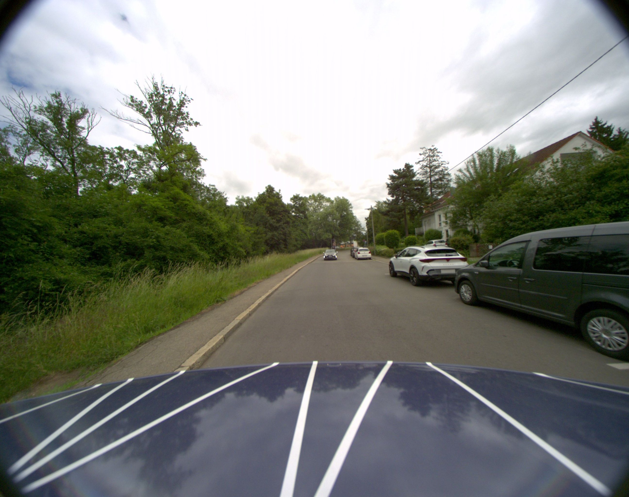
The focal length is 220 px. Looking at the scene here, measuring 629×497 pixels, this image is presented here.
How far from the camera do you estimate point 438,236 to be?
3019 cm

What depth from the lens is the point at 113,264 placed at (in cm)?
844

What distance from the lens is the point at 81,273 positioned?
26.0 ft

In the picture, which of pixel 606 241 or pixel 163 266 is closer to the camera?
pixel 606 241

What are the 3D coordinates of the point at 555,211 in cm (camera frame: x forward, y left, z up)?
(947, -1030, 170)

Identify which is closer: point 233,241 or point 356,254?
point 233,241

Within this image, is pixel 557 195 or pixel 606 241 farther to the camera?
pixel 557 195

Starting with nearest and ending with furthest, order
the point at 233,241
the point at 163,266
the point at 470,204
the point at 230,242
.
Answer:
1. the point at 163,266
2. the point at 230,242
3. the point at 233,241
4. the point at 470,204

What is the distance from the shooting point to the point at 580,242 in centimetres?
330

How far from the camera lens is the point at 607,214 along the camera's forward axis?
24.0 feet

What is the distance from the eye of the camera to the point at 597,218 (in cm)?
742

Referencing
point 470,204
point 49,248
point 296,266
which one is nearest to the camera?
point 49,248

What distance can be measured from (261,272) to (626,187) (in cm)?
1583

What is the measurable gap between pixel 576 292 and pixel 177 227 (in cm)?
1530

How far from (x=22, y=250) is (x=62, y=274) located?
1330 millimetres

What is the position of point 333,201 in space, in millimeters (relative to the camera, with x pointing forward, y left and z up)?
(74048, -5871, 16622)

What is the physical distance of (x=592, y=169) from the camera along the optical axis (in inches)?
298

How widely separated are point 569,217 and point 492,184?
16.3 metres

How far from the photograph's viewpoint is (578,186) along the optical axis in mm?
8851

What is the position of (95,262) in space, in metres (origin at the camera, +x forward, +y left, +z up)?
(9.07, 9.04, -0.48)

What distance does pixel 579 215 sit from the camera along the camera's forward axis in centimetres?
783

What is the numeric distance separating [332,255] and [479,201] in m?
17.0

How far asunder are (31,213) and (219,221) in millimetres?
8401
